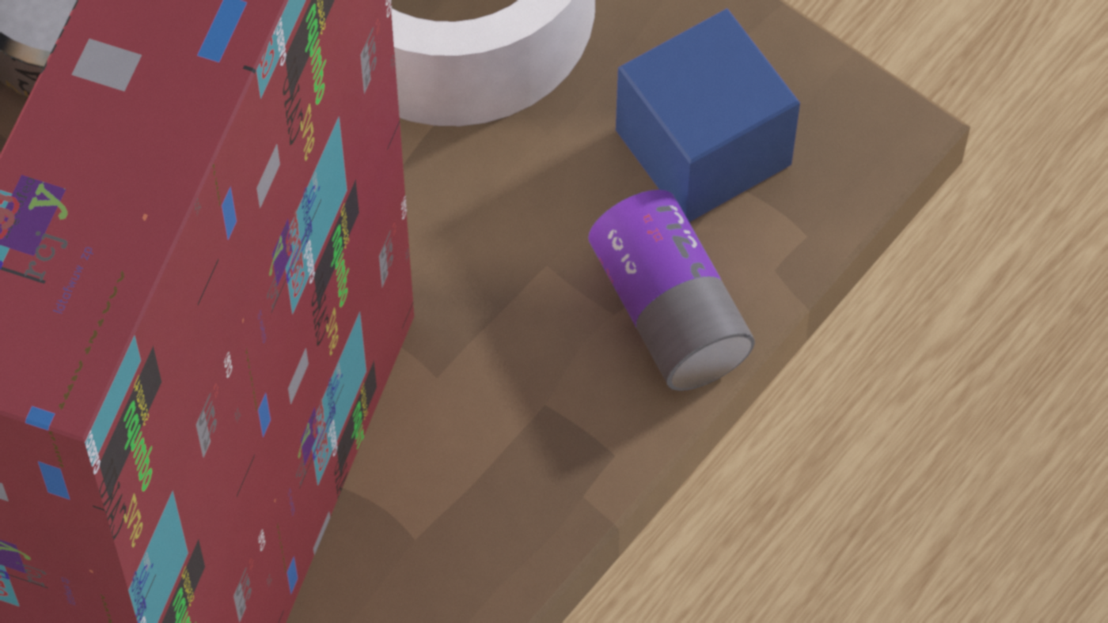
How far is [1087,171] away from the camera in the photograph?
2076mm

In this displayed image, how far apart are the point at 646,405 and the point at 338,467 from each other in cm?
10.9

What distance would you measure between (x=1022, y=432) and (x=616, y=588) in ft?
0.871

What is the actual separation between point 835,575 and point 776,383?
12.9 centimetres

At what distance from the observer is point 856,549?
196.0cm

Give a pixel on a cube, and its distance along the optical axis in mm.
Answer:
(707, 115), 1122 mm

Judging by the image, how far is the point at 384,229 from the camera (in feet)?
3.425

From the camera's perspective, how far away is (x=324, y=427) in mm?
1049

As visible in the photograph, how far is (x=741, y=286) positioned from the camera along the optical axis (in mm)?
1143

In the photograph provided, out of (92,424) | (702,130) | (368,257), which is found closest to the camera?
(92,424)

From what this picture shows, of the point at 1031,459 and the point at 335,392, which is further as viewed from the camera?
the point at 1031,459

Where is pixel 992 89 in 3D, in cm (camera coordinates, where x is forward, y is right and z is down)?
(210.3, 27.8, -14.1)

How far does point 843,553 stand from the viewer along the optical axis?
1959 mm

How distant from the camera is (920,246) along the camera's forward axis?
205.2 centimetres

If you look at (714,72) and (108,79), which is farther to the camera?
(714,72)

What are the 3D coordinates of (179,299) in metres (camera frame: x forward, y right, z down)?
(0.831, -0.094, -0.003)

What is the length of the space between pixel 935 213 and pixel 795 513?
22.4 cm

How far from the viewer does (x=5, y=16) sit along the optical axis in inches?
45.26
